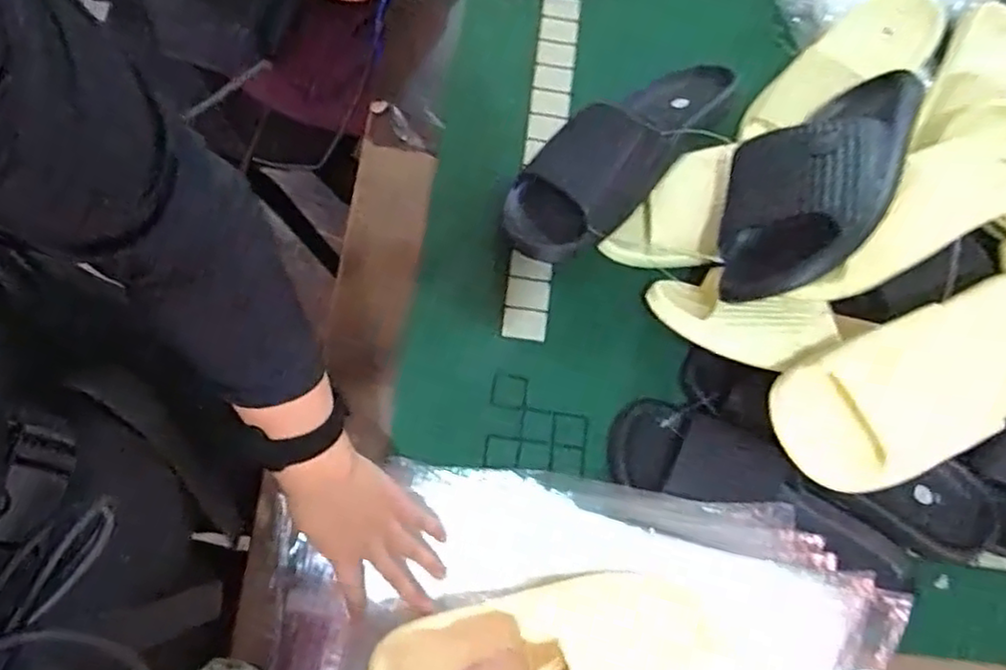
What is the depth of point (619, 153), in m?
0.59
